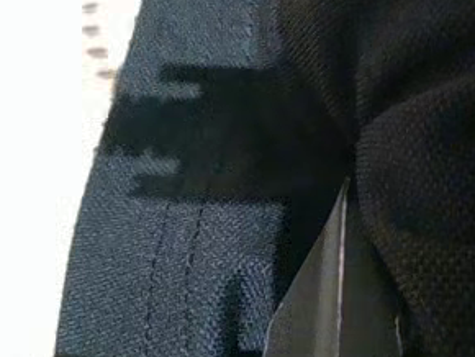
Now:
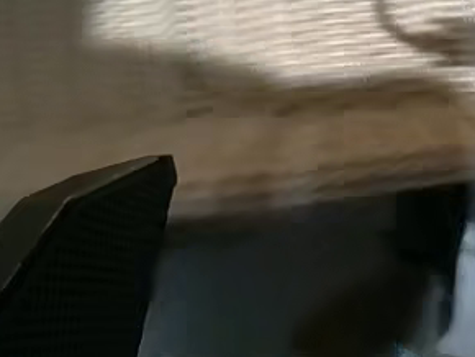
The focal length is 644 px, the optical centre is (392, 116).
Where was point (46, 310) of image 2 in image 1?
on the gripper
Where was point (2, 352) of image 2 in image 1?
on the gripper
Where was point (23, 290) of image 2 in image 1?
on the gripper
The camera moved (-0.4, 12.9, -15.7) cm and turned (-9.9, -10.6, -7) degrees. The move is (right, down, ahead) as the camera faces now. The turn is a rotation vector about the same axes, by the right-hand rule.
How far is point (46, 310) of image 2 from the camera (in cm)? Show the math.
Same point in image 1: it moves with the camera, so can't triangulate
Depth ≈ 7.1 cm
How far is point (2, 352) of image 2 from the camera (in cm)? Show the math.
Same point in image 1: it moves with the camera, so can't triangulate
Depth ≈ 6.4 cm
